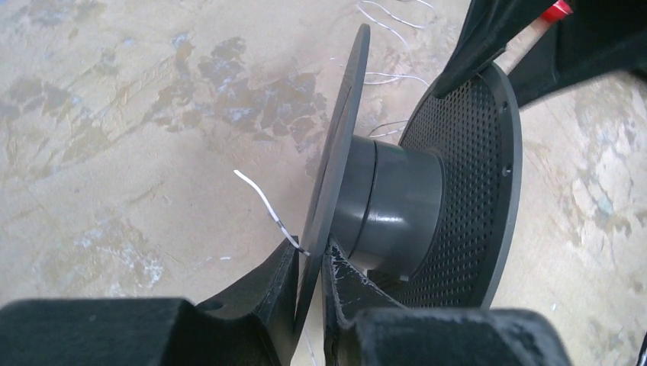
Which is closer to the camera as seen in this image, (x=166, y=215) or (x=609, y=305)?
(x=166, y=215)

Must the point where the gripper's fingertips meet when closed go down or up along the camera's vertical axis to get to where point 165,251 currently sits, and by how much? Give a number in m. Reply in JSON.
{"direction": "down", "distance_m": 0.030}

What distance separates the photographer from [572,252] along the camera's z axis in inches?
13.51

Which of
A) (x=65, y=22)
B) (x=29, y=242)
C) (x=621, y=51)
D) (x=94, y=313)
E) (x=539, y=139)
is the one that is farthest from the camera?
(x=539, y=139)

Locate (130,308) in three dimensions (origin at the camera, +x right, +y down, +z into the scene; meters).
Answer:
(-0.020, 0.012, 0.033)

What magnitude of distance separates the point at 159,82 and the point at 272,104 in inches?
4.36

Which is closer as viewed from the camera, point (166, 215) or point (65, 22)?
point (166, 215)

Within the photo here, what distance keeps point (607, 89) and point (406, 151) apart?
405 millimetres

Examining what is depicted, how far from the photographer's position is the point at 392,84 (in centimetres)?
36.3

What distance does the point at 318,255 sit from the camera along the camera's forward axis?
12.1 centimetres

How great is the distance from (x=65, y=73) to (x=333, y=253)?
1.103 feet

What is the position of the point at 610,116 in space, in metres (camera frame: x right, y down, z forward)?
(0.354, -0.088, 0.406)

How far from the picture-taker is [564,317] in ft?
1.054

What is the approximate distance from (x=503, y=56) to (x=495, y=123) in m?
0.330

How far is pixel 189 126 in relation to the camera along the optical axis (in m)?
0.309

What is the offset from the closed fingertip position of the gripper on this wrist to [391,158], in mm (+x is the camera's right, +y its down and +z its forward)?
(42, -40, 31)

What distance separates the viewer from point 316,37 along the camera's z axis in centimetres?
36.2

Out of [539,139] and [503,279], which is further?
[539,139]

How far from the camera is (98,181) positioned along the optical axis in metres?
0.281

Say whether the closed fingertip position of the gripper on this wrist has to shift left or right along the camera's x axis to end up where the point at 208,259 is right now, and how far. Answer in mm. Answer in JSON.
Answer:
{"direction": "left", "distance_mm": 95}

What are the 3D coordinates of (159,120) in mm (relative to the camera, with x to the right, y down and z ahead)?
(-159, -61, 305)

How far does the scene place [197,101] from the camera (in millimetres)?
317

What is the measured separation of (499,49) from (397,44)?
253 mm

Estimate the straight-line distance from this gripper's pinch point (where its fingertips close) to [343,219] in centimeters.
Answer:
2.9

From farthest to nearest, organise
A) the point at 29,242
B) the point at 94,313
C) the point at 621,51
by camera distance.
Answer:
the point at 29,242, the point at 621,51, the point at 94,313

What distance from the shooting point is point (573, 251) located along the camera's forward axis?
1.128 ft

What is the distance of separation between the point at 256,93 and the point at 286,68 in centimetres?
4.4
